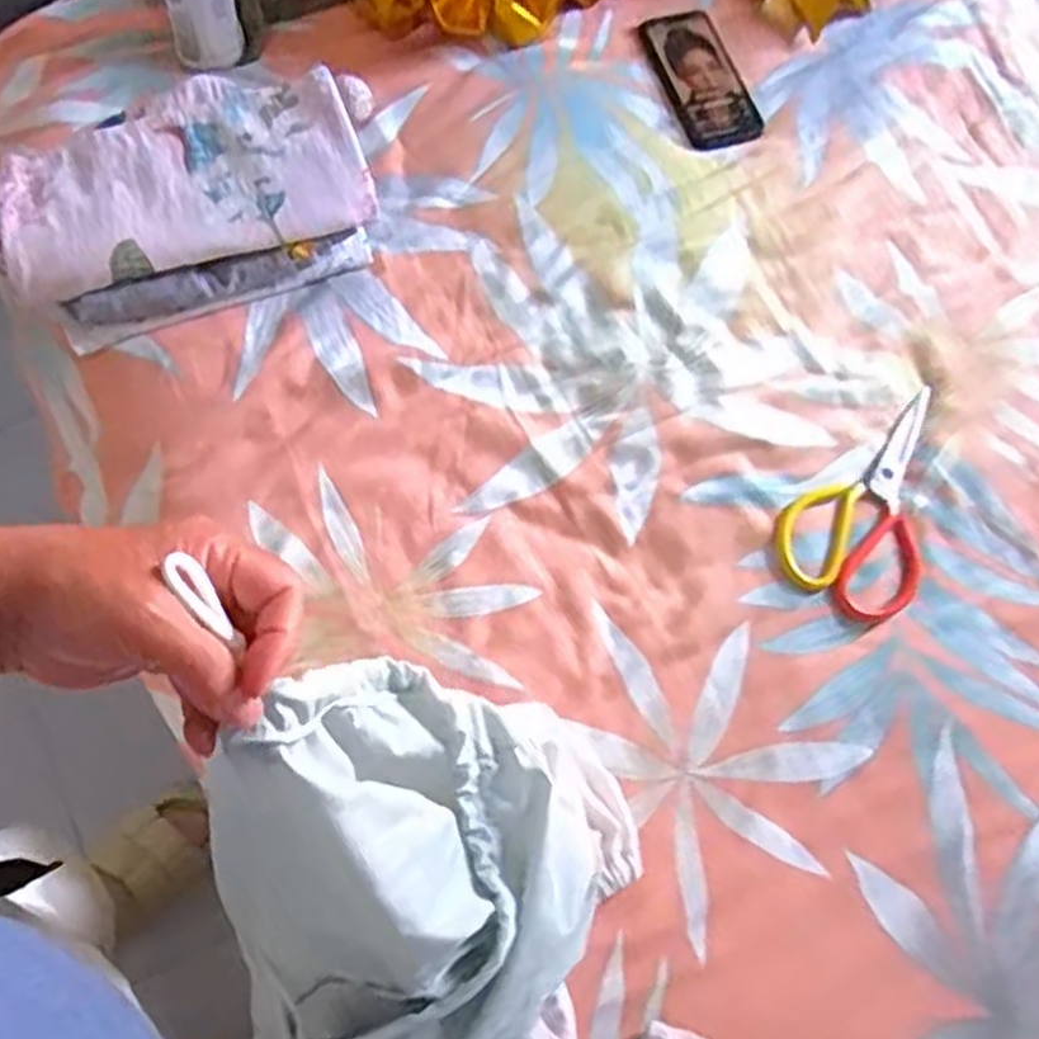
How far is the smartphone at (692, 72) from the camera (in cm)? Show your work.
Edge pixels: (665, 15), (734, 146)
Physical span across the line of sight ~ 14.2 cm
Apparent span = sqrt((734 - 665)**2 + (146 - 15)**2) = 148 px
Focal length ~ 930 px
Depth = focal length * physical span / apparent span = 930 * 14.2 / 148 = 89.2 cm
